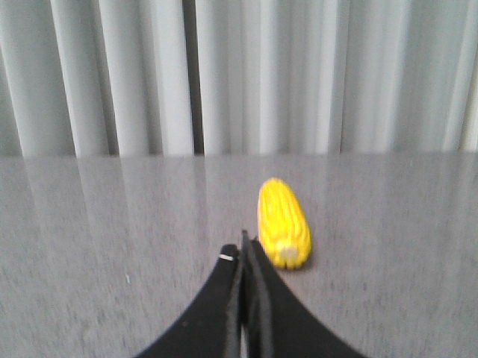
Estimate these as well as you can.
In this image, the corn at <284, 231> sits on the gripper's right.
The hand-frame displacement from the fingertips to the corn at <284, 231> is 0.042 m right, 0.107 m down and 0.211 m forward.
